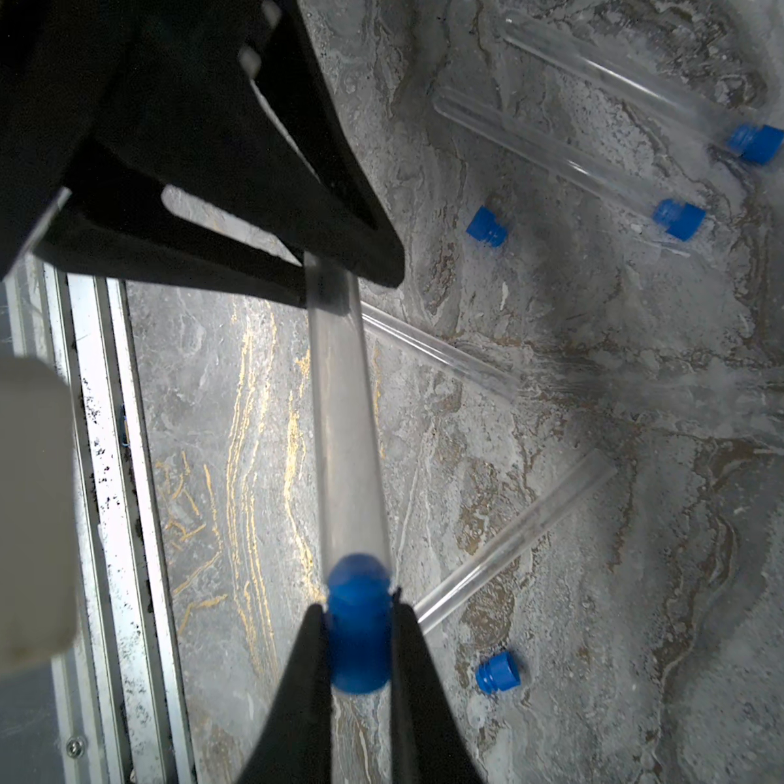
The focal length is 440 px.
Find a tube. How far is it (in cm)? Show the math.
Pixel: (589, 172)
Opposite edges: (434, 98), (698, 228)
Apparent size = √((698 − 434)² + (228 − 98)²) = 294 px
Physical size ≈ 16.2 cm
Distance = focal length × physical size / apparent size = 440 × 16.2 / 294 = 24.2 cm
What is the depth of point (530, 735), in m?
0.236
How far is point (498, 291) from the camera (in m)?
0.253
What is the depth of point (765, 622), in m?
0.221
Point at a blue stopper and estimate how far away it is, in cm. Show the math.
Pixel: (359, 605)
Opposite edges: (327, 623), (390, 624)
Apparent size = √((390 − 327)² + (624 − 623)²) = 63 px
Physical size ≈ 1.3 cm
Distance = focal length × physical size / apparent size = 440 × 1.3 / 63 = 9.1 cm
